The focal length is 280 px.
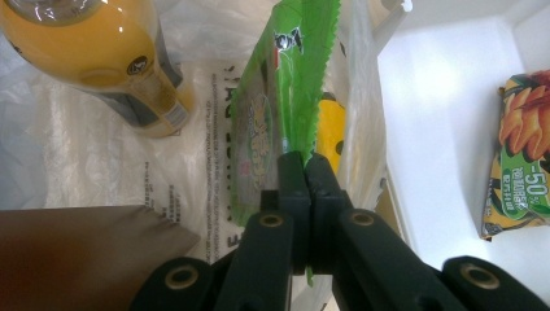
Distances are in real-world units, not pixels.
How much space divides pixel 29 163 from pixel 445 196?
0.35m

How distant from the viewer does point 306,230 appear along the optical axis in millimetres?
79

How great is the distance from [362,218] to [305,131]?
0.04 metres

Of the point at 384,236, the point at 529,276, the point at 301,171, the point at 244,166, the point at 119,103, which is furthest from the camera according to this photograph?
the point at 529,276

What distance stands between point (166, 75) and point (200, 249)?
134mm

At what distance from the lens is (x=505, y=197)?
228mm

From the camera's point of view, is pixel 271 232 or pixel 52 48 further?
pixel 52 48

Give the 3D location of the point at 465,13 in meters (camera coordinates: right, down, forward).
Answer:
(0.184, -0.139, 0.271)

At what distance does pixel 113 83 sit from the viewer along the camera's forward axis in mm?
130

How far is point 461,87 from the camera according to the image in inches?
10.83

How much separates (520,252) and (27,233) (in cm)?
35.5

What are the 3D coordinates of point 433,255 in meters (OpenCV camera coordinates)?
(0.141, 0.088, 0.248)

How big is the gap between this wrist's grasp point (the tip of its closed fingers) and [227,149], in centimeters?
13.5

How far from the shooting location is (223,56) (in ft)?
0.82

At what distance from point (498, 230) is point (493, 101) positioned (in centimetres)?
12.6

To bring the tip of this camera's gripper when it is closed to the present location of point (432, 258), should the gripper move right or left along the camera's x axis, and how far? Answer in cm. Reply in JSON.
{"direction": "right", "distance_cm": 13.0}

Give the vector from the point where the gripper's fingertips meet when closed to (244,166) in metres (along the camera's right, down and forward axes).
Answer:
(-0.029, 0.001, 0.081)

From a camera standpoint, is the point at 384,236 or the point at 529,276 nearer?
the point at 384,236

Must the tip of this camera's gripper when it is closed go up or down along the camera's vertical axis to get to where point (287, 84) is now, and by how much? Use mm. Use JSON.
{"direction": "up", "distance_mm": 36}

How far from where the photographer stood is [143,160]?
9.09 inches

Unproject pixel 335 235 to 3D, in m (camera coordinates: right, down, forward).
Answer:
(0.016, 0.021, 0.073)

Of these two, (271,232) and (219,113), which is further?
(219,113)

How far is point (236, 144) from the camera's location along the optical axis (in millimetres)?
216

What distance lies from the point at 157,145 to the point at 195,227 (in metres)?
0.07

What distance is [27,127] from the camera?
22.4 cm

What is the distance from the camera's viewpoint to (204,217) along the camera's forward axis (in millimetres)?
229

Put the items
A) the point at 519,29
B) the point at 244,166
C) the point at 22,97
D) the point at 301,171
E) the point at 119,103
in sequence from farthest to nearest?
the point at 519,29, the point at 22,97, the point at 244,166, the point at 119,103, the point at 301,171
